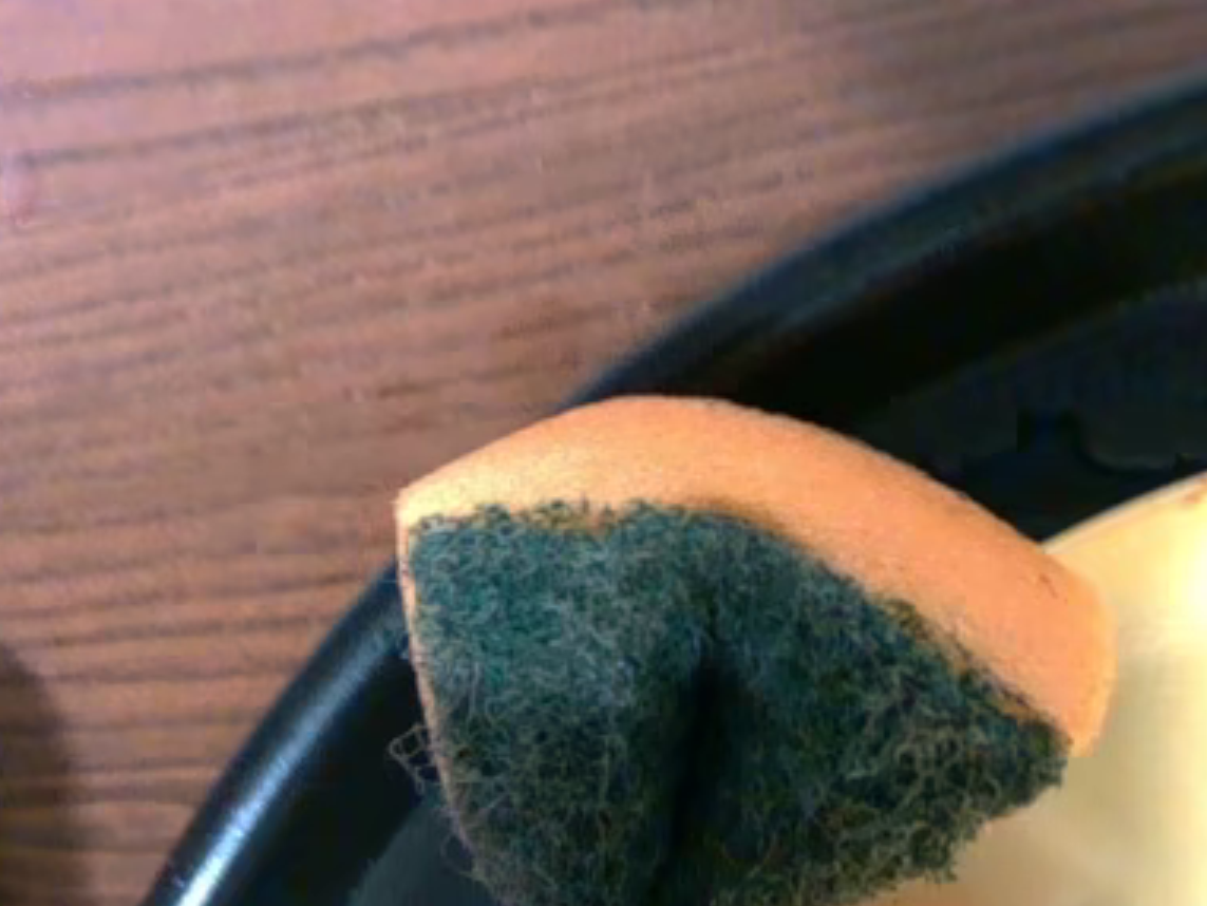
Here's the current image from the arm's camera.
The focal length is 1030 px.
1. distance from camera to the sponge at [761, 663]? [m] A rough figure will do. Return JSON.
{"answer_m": 0.07}
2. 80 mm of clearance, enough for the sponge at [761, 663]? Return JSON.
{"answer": true}
